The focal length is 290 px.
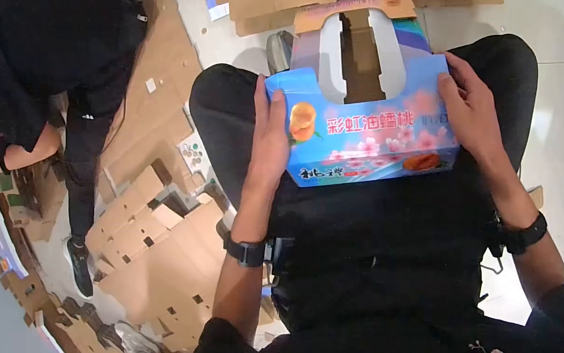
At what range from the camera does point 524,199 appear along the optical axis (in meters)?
0.262

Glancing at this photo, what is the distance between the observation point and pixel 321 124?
38.0 centimetres

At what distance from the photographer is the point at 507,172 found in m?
0.269

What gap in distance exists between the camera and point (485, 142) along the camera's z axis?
27.7 cm

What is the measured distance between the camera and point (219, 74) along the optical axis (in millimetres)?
514

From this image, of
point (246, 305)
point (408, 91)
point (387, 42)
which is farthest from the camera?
point (387, 42)

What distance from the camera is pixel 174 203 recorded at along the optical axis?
0.850m

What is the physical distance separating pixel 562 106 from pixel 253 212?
3.015 feet

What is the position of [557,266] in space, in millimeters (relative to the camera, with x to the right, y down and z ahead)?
(362, 136, 246)

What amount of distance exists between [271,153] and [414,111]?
19.5 centimetres

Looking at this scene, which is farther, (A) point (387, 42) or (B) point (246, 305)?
(A) point (387, 42)

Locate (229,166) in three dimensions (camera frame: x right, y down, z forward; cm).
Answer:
(-9.4, -1.6, 51.6)

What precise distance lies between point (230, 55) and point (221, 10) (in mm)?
129

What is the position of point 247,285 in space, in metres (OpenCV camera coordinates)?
(-0.053, 0.151, 0.387)

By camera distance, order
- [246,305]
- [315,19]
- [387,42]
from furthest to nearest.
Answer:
[315,19], [387,42], [246,305]

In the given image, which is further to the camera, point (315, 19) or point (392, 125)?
point (315, 19)

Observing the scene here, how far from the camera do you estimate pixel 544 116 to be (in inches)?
22.52

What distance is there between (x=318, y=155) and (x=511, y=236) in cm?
28.7

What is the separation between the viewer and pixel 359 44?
58.1 cm

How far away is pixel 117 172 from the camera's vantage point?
88.8cm

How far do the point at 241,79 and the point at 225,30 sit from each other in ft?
0.980

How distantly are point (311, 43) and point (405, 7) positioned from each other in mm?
198
